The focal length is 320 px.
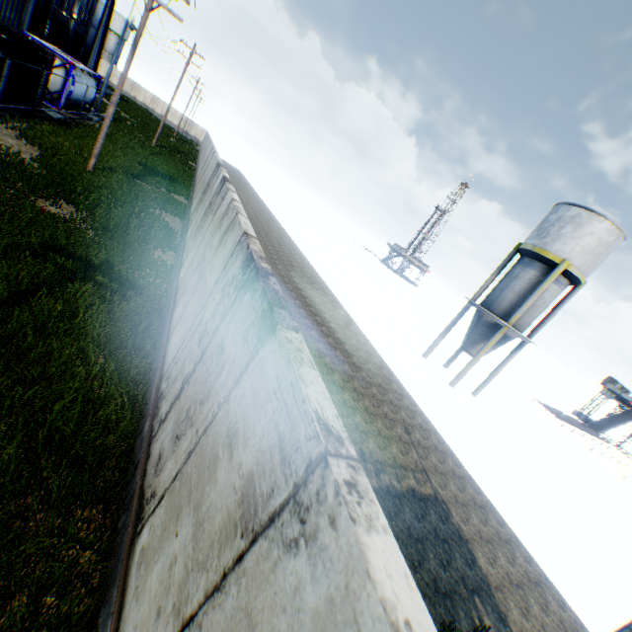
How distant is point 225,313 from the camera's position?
367 centimetres

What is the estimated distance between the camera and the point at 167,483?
3092mm

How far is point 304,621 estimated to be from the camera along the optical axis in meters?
1.21

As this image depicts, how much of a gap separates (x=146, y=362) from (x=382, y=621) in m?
6.83

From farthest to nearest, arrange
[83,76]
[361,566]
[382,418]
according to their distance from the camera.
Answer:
1. [83,76]
2. [382,418]
3. [361,566]

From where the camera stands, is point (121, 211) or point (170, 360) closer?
point (170, 360)

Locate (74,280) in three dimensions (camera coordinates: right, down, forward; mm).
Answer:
(-5447, -791, 7129)

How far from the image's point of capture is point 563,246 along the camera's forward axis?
18.1 metres

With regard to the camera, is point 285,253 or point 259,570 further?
point 285,253

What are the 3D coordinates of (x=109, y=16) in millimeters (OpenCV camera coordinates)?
(-29522, -42769, 45094)

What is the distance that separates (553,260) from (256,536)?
2221cm

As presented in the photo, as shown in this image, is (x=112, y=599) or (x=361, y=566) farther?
(x=112, y=599)

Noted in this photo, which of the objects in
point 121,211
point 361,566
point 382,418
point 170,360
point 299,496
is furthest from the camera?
point 121,211

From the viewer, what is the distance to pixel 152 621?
88.1 inches

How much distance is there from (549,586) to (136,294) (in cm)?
1324

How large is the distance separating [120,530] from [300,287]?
1630 centimetres

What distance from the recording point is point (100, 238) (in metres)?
9.69

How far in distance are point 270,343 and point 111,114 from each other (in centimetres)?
1633

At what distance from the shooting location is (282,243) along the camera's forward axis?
28906 mm

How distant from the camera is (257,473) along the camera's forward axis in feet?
6.11

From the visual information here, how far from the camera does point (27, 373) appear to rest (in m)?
4.72

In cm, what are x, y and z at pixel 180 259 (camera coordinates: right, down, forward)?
(-439, -184, 1023)

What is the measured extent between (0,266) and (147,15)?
40.7 feet
